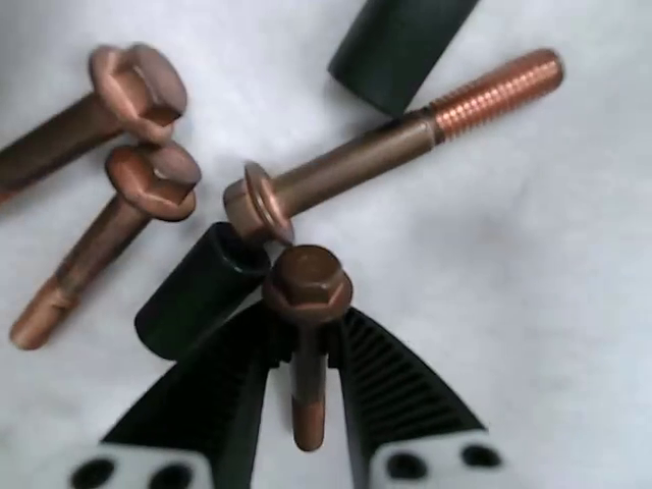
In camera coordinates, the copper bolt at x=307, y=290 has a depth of 4.2in.
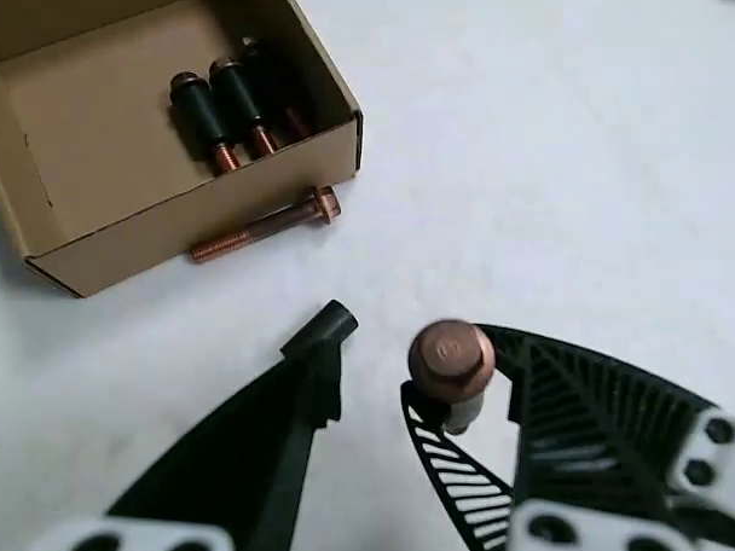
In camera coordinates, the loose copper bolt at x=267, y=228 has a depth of 10.5in.
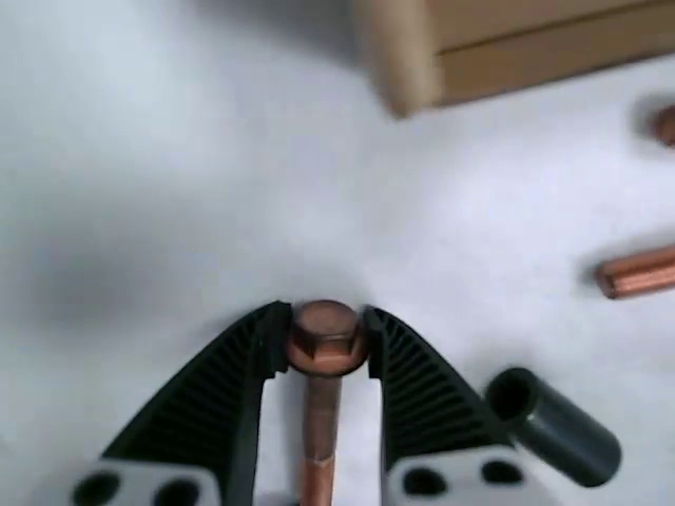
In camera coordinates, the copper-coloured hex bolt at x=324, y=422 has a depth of 4.9in.
